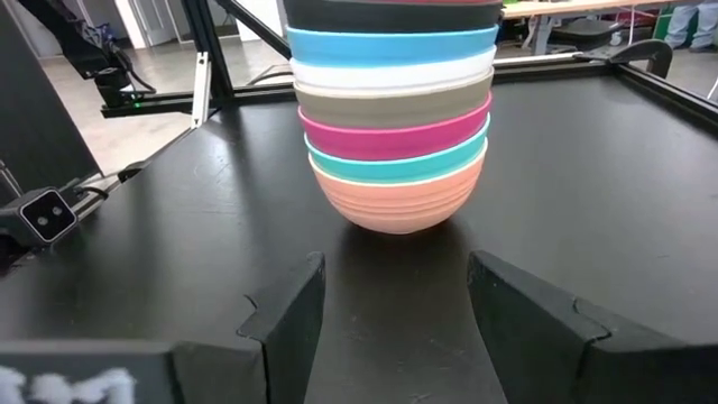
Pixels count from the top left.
1. How far away from the viewer does the spot at x=678, y=150 sit?
37.5 cm
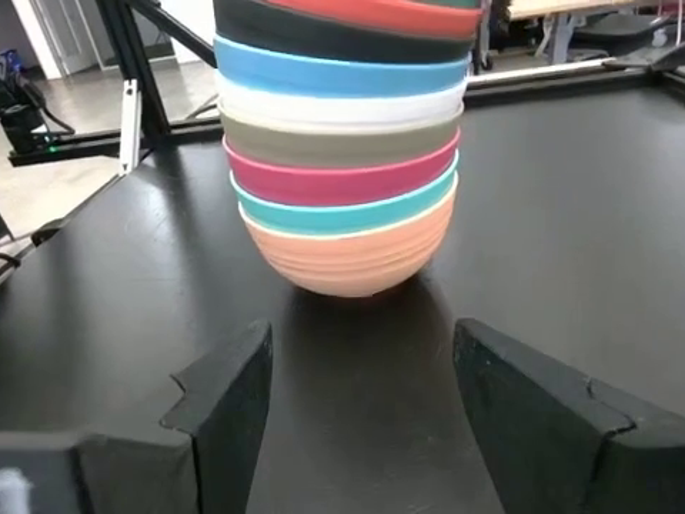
2. How far away from the viewer does the spot at x=291, y=192 sit?
24.7 cm
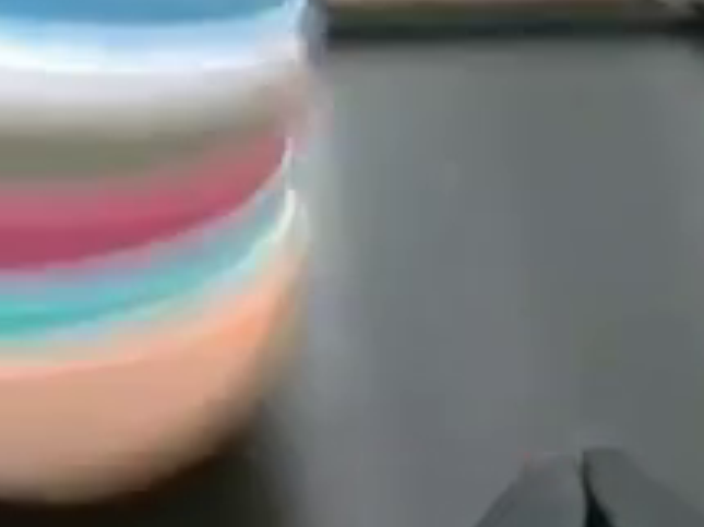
3. How far away from the viewer does the spot at x=443, y=361 sit?
36.3 cm
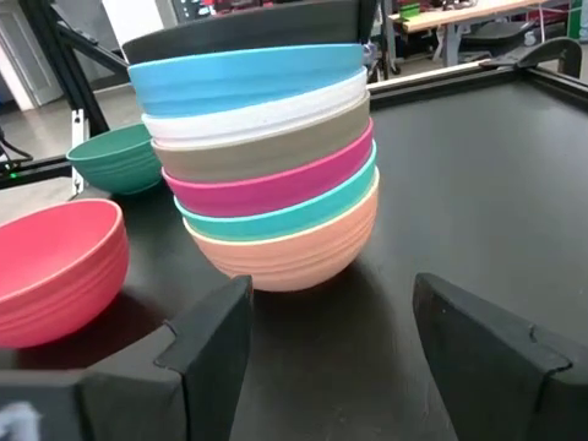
4. How far away from the viewer does the spot at x=230, y=179 sit?
21.8 cm
